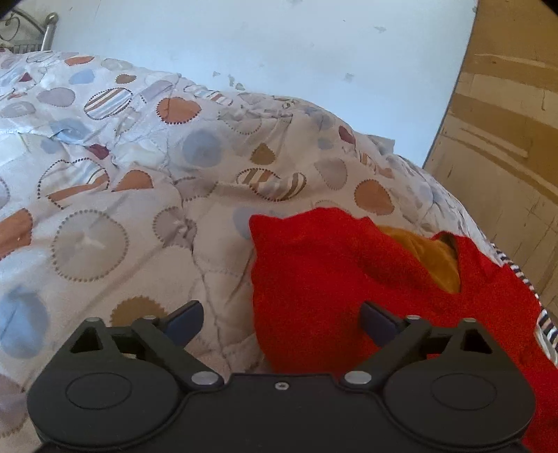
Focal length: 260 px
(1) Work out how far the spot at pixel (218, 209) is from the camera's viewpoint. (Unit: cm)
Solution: Approx. 24.8 centimeters
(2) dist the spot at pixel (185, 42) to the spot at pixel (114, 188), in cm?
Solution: Approx. 112.8 centimeters
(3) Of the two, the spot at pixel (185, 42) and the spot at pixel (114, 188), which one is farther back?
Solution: The spot at pixel (185, 42)
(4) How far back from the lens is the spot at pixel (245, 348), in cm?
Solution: Approx. 15.8 centimeters
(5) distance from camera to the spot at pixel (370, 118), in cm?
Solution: Approx. 117.4 centimeters
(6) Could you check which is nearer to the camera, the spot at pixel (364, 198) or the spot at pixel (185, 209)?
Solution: The spot at pixel (185, 209)
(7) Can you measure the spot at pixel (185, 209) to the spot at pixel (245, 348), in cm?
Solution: Approx. 14.2 centimeters
